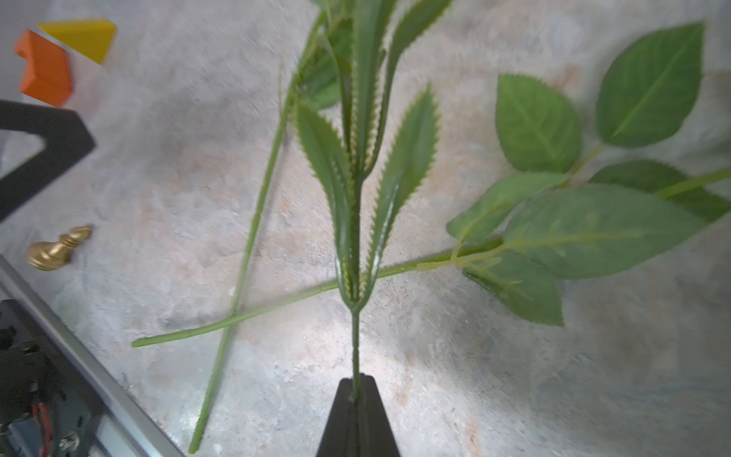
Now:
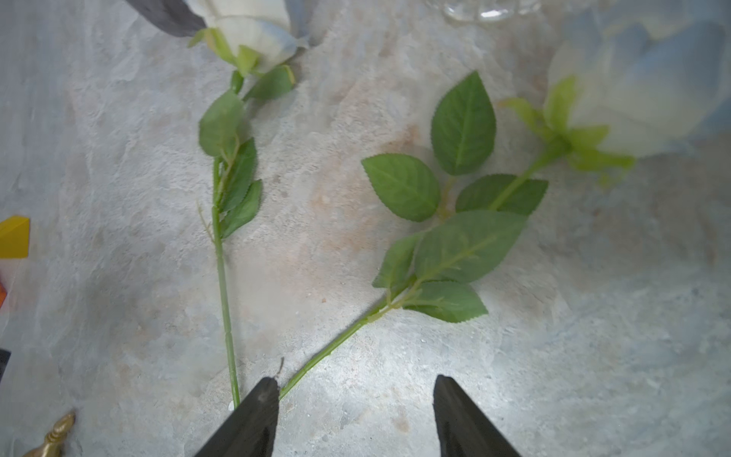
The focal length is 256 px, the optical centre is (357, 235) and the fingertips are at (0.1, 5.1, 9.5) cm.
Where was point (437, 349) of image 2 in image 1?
[479, 339]
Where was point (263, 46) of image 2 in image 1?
out of view
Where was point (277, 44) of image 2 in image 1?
out of view
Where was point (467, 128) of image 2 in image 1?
[654, 92]
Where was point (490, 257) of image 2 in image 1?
[613, 257]
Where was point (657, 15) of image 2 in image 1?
out of view
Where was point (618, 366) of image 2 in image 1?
out of view
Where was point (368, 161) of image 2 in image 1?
[506, 81]
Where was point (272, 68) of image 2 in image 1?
out of view
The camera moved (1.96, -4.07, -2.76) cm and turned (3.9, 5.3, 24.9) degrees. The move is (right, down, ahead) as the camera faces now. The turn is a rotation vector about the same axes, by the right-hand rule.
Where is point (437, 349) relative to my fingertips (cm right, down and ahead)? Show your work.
Match in image 1: (479, 339)
Lens distortion: small
With the camera's turn undone = (479, 339) rotated by (-3.9, -5.3, -24.9) degrees = (489, 299)
Parallax in x = 489 - 437 = 52 px
Pixels from centre = 489 - 357 = 132 px
Depth = (focal length · move right - pixels from centre · move ahead) / parallax = (256 · 1.96 - 132 · (-2.76)) / 52 = (501.76 - (-364.32)) / 52 = 866.08 / 52 = 16.7 cm
Right of the camera ≈ 5.2 cm
Down from the camera ≈ 6.9 cm
Offset = (right, down, depth) - fingertips = (5.2, 6.9, 16.7) - (0.1, 5.1, 9.5) = (5.1, 1.8, 7.2) cm
Between the fingers? no
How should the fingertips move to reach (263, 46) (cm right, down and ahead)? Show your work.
Match in image 1: out of view, so can't triangulate
Depth ≈ 17.7 cm
Right of the camera ≈ -6.5 cm
Down from the camera ≈ -12.2 cm
Offset = (right, down, depth) - fingertips = (-6.5, -12.2, 17.7) - (0.1, 5.1, 9.5) = (-6.6, -17.3, 8.2) cm
Between the fingers? no
